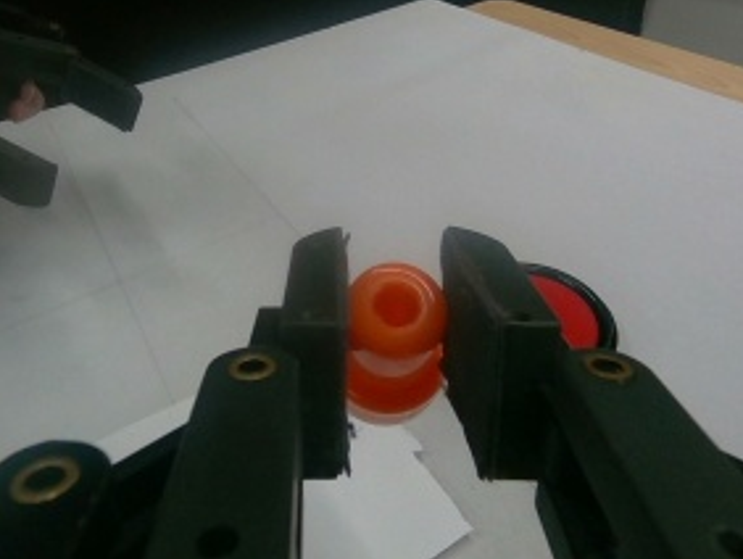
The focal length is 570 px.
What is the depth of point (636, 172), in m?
0.320
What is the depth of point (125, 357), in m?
0.252
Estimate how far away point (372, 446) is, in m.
0.206
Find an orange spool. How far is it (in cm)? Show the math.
Position in the image: (396, 301)
Opposite edges: (394, 418), (400, 265)
Span in the image = √((400 − 394)² + (418 − 265)²) = 153 px
True span ≈ 2.6 cm
Distance = focal length × true span ÷ span in the image = 570 × 2.6 ÷ 153 = 9.7 cm
